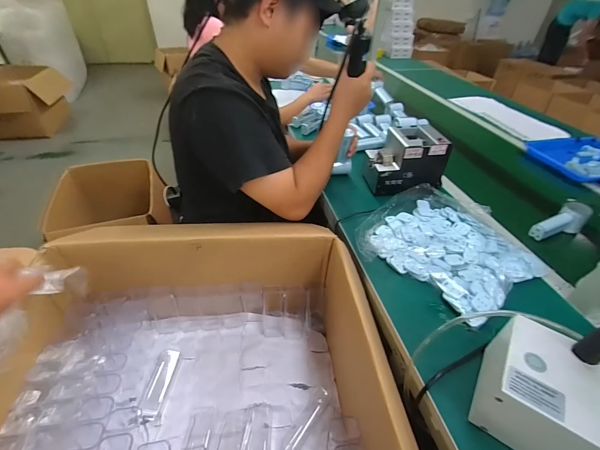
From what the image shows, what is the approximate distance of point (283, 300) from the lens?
585 mm

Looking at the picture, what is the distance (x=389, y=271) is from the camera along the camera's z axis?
2.037 feet

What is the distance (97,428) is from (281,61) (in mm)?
724

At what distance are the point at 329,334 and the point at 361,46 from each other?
568 mm

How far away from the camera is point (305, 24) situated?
608 mm

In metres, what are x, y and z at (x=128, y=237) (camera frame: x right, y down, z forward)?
(-0.313, 0.022, 0.542)

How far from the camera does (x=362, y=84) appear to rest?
609mm

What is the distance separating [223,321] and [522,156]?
3.806 ft

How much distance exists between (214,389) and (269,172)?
40.9 cm

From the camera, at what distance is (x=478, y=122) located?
1377 millimetres

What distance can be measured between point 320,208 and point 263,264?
1.155 ft

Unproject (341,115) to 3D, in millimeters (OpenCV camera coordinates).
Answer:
(88, -234, 632)

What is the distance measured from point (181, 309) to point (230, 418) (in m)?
0.214

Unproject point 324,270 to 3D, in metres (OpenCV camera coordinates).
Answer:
(0.049, 0.091, 0.582)

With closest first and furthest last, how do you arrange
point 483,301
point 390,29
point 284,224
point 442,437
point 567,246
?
point 442,437 < point 483,301 < point 284,224 < point 567,246 < point 390,29

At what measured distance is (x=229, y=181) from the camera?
597mm

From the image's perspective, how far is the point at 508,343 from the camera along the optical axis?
0.386 m

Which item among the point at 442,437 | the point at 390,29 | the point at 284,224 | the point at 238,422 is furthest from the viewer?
the point at 390,29

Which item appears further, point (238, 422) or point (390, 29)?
point (390, 29)

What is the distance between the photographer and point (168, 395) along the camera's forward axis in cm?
50.9

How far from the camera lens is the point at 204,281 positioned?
57.5 cm

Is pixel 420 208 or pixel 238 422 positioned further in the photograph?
pixel 420 208
